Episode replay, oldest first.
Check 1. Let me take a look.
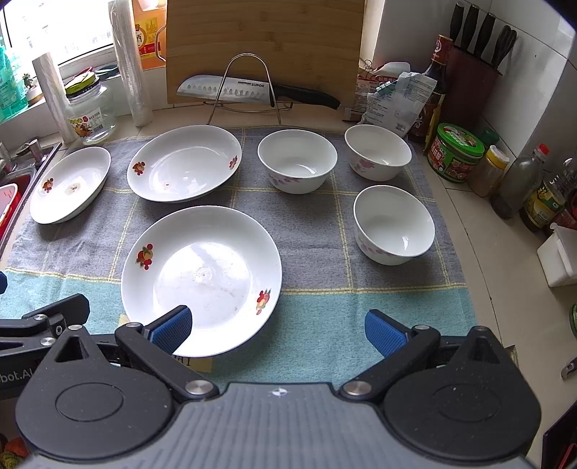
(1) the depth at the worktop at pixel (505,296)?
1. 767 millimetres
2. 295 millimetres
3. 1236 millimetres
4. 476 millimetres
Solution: 2. 295 millimetres
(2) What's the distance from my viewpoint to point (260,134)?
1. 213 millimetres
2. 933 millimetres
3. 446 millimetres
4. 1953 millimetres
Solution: 3. 446 millimetres
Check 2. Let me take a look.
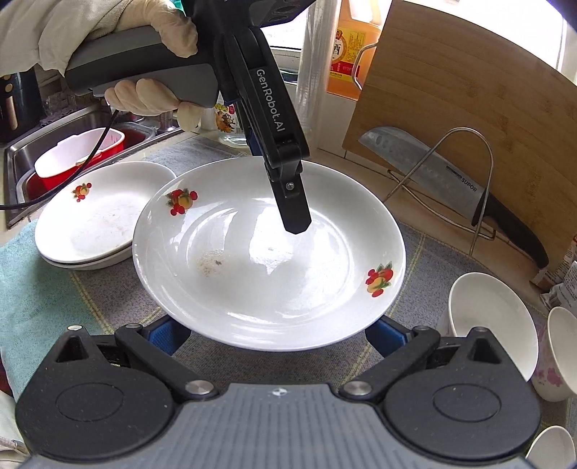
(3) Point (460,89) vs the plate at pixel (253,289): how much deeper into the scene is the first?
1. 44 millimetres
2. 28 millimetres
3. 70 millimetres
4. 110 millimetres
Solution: 3. 70 millimetres
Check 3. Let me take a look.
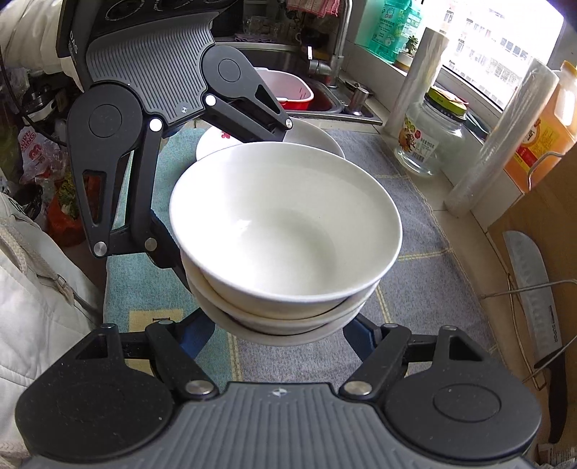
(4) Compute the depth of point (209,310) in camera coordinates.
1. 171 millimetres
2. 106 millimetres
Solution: 2. 106 millimetres
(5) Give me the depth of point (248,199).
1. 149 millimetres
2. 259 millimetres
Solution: 1. 149 millimetres
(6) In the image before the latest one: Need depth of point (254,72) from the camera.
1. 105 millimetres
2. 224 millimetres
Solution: 1. 105 millimetres
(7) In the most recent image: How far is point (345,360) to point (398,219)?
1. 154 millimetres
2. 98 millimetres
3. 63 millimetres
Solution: 1. 154 millimetres
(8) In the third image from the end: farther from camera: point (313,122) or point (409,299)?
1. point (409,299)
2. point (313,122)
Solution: 2. point (313,122)
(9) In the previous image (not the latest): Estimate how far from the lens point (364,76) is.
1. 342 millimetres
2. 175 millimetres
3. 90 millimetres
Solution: 1. 342 millimetres
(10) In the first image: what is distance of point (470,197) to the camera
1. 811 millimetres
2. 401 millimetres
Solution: 2. 401 millimetres
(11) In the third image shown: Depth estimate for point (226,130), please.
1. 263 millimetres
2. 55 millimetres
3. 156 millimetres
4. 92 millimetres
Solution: 3. 156 millimetres
